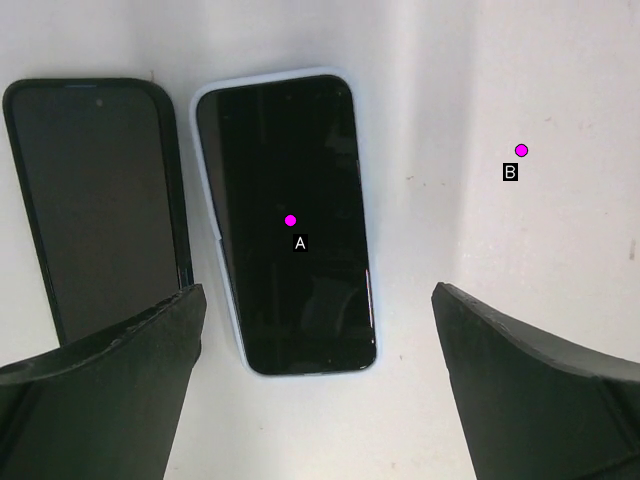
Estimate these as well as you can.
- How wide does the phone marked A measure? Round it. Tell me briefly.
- Close to 7 centimetres.
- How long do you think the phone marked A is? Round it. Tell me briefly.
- It's about 15 centimetres long.
